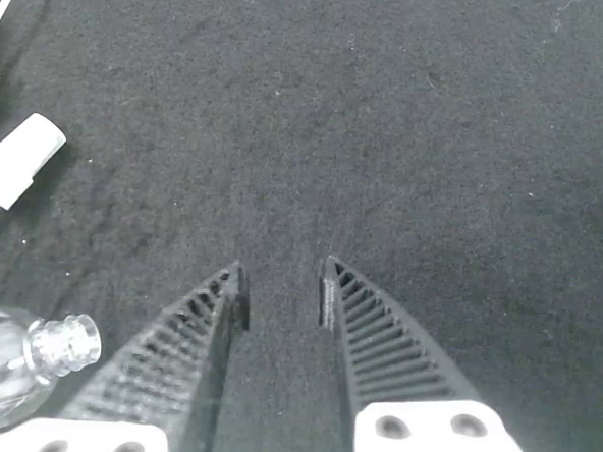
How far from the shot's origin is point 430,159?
20.8cm

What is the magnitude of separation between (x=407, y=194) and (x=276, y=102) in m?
0.08

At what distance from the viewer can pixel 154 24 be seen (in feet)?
0.79

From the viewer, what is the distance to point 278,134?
216mm

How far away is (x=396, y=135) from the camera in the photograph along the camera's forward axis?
0.21 meters

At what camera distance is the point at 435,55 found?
22.8 centimetres

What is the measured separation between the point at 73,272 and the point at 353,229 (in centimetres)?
12.1

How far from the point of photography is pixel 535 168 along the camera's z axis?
0.20 metres

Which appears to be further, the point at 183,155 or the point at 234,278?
the point at 183,155

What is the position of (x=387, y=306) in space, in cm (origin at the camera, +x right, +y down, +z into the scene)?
(2.1, 2.0, 11.4)

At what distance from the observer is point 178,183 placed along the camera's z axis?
8.21 inches

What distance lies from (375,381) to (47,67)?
23.1 centimetres

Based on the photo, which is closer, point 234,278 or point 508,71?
point 234,278

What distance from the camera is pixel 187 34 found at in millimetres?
238

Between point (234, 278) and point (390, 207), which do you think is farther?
point (390, 207)

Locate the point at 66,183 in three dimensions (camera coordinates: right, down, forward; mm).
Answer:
(-107, -19, 211)

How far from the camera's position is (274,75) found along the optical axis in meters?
0.23

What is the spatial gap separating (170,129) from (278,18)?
0.08 m

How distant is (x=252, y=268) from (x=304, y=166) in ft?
0.17

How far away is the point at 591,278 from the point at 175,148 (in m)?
0.19

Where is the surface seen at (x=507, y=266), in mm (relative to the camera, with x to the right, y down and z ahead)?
(85, 17, 190)
